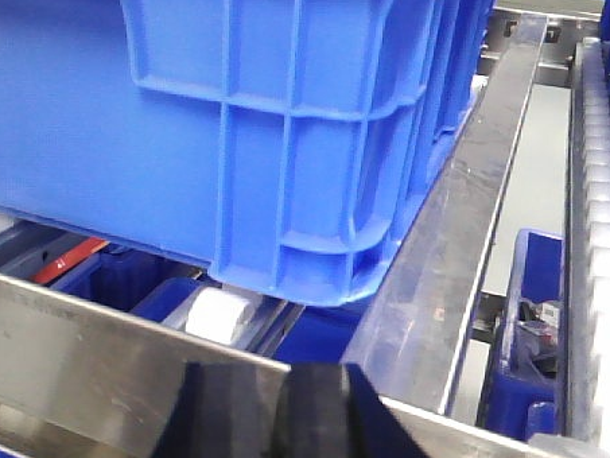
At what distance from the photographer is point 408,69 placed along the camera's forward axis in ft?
0.900

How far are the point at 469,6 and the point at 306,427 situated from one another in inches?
14.52

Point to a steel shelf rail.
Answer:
(31, 348)

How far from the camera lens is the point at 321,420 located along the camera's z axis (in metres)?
0.094

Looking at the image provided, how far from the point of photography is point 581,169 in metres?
0.526

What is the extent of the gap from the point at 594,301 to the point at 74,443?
0.248 m

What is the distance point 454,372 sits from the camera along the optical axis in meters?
0.251

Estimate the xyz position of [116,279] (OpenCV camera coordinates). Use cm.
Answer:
(-27.2, 7.3, 94.5)

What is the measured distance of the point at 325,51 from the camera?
243 millimetres

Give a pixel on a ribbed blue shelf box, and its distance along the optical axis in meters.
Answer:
(247,92), 0.258 meters

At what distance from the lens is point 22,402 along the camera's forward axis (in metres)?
0.269

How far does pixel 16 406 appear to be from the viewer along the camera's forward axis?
0.888 feet

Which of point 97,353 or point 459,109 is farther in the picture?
point 459,109

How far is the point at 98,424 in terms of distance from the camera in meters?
0.256

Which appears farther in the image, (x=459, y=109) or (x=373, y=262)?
(x=459, y=109)

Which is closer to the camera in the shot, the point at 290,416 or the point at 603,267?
the point at 290,416

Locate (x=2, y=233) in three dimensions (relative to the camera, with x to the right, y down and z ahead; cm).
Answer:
(-16.3, 0.3, 35.1)

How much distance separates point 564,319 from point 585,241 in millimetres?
66

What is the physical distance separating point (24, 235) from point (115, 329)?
14.6 cm
